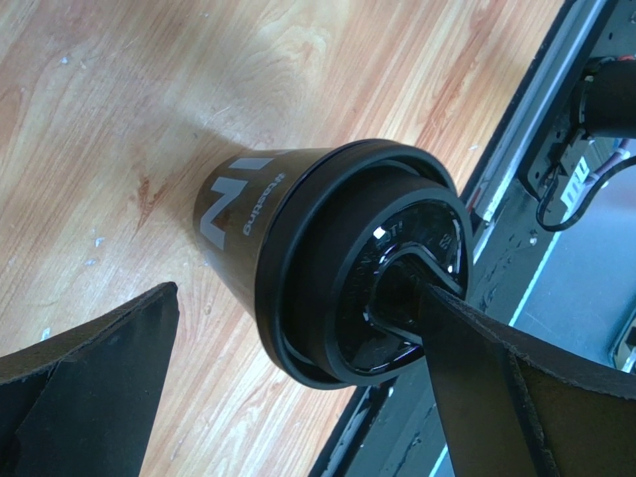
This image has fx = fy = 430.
At what distance from the camera does the lid located at <387, 233> appear? Answer in a sentence.
Judging by eye, the lid located at <387, 233> is 12.8 cm from the camera.
In this picture, how far from the camera is the spot at pixel <371, 264>? Answer in a sentence.
From where the picture was taken, the spot at pixel <371, 264> is about 12.6 cm away.
Could you figure out which of the spot at pixel <138, 394> and the spot at pixel <23, 398> is farther away? Answer in a sentence.
Of the spot at pixel <138, 394> and the spot at pixel <23, 398>, the camera is farther from the spot at pixel <138, 394>.
How far away from the viewer does the spot at pixel <621, 348> sit? Answer in a sentence.
The distance from the camera to the spot at pixel <621, 348> comes out to 64.9 cm.
For this photo, is the spot at pixel <415, 120> or the spot at pixel <478, 332> closer to the camera? Answer in a sentence.
Checking the spot at pixel <415, 120> against the spot at pixel <478, 332>, the one with less depth is the spot at pixel <478, 332>.
How much distance separates the camera from the spot at pixel <71, 42>? Answer in a sentence.
The range from the camera to the spot at pixel <71, 42> is 16.1 cm.
Quick check: how far is the spot at pixel <138, 394> from the lid located at <387, 233>? Answer in a sentence.
Measured in 3D, the distance from the spot at pixel <138, 394> to the lid located at <387, 233> is 8.2 cm.
